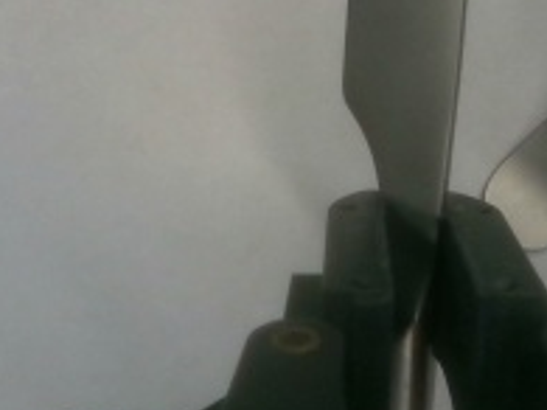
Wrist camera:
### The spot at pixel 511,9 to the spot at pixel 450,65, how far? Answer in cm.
7.3

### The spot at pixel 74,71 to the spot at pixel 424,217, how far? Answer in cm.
10.6

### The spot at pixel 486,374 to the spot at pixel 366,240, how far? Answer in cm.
2.4

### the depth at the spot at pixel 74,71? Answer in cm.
16.1

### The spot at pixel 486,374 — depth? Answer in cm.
7.0

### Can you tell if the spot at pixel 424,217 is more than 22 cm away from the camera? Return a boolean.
False

